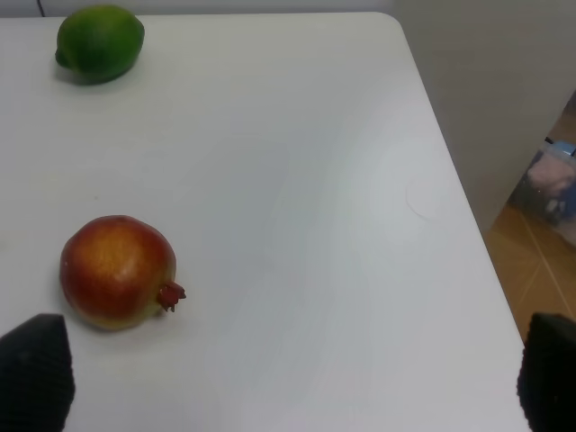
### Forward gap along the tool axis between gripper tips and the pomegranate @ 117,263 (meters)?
0.205 m

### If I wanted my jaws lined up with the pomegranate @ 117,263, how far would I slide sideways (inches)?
4.3 in to the left

